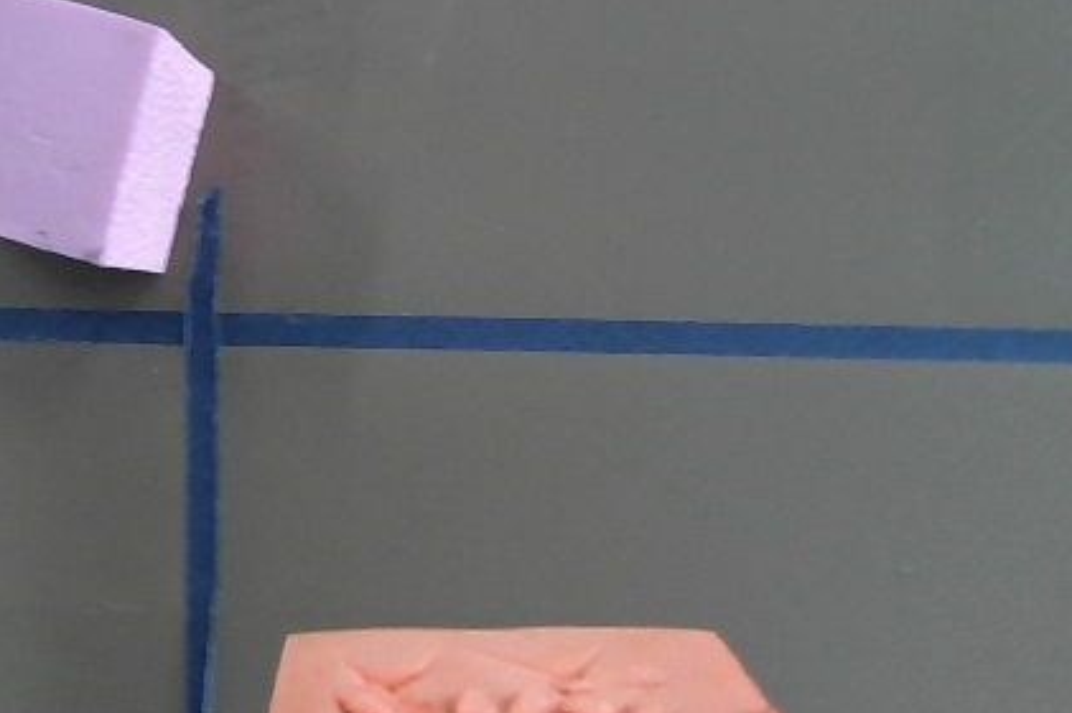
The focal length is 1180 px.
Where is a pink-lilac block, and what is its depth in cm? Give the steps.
Location: (39, 123)
Edges: (7, 237), (72, 3)
Span in the image = √((72 − 7)² + (237 − 3)²) = 243 px
Physical span ≈ 5.8 cm
Depth = focal length × physical span ÷ span in the image = 1180 × 5.8 ÷ 243 = 28.2 cm
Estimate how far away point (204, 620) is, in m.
0.34
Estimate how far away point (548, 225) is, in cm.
34.0
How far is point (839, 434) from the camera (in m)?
0.34
